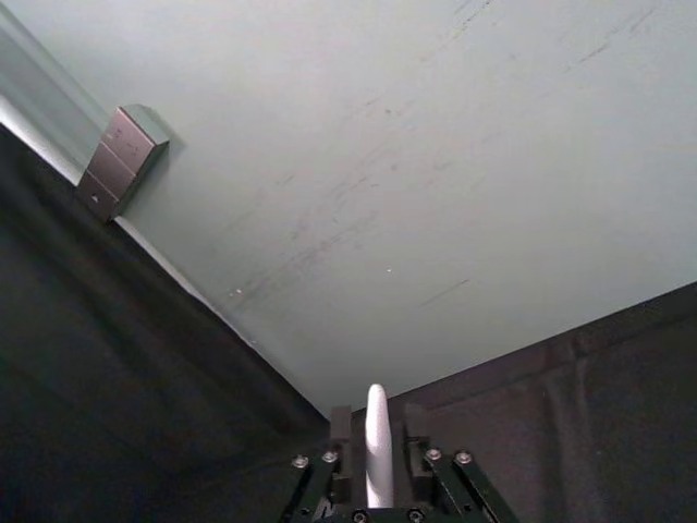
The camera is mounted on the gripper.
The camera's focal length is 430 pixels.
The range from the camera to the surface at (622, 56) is 51 centimeters.
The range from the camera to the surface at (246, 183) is 78 centimeters.
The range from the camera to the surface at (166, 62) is 71 centimeters.
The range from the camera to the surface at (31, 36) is 77 centimeters.
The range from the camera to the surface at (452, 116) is 61 centimeters.
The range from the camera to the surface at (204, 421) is 95 centimeters.
